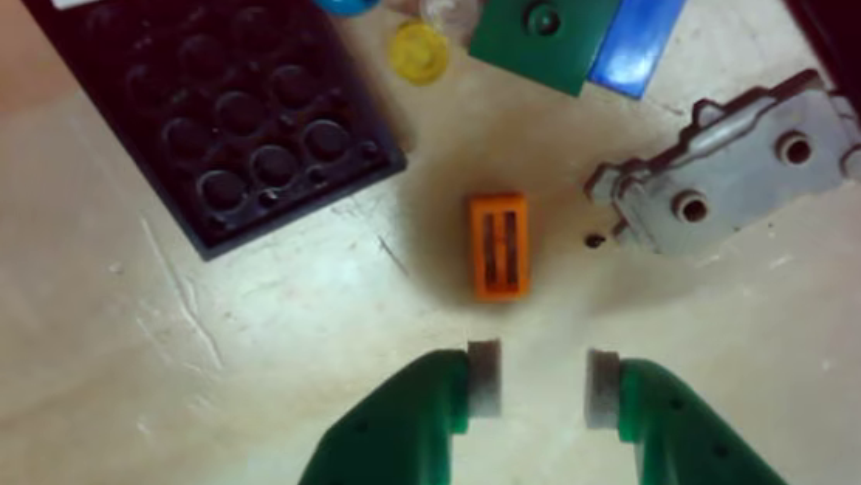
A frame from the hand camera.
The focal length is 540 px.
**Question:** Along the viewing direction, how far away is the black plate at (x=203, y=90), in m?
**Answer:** Around 0.104m

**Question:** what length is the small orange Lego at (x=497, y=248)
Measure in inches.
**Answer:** Around 0.9in

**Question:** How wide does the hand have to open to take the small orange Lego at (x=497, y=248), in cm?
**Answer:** Around 1.2cm

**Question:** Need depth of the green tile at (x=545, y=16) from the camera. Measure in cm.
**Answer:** Around 9.8cm

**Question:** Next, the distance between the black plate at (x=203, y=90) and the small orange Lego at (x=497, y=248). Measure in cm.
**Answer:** Around 6.5cm

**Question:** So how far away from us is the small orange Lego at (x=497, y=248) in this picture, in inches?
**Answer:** Around 4.4in

